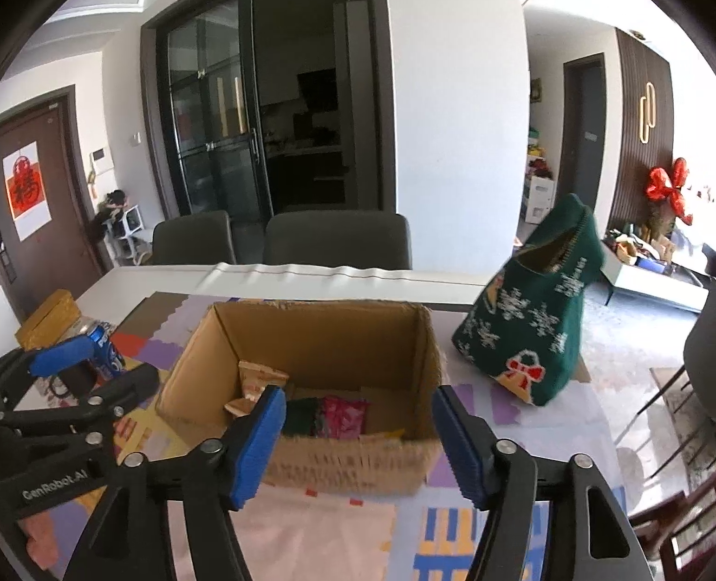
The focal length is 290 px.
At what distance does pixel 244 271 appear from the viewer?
0.68m

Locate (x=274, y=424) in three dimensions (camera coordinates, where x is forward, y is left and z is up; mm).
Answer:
(98, 32, -51)

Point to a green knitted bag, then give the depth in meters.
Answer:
(536, 318), 0.276 meters

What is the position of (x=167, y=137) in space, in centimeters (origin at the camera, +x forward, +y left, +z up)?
(136.2, 123.0, 102.9)

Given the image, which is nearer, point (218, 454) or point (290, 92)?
point (218, 454)

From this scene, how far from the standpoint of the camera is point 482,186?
3.765ft

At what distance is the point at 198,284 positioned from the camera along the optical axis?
64.8 centimetres

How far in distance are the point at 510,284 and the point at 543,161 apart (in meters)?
3.60

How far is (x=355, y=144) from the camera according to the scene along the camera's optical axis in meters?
1.37

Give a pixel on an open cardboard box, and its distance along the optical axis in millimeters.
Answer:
(350, 464), 179 millimeters

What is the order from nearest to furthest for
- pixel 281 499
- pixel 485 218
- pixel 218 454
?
pixel 218 454 < pixel 281 499 < pixel 485 218

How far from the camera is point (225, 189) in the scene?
5.142ft

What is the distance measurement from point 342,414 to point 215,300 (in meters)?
0.43

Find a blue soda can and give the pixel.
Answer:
(106, 348)

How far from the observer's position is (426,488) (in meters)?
0.24

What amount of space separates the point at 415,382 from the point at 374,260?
39.1cm

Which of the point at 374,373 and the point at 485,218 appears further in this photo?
the point at 485,218

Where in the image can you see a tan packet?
(257, 383)

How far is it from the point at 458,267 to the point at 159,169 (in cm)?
193.8

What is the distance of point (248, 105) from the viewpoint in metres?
1.22

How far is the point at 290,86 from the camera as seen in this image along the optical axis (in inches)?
109.19
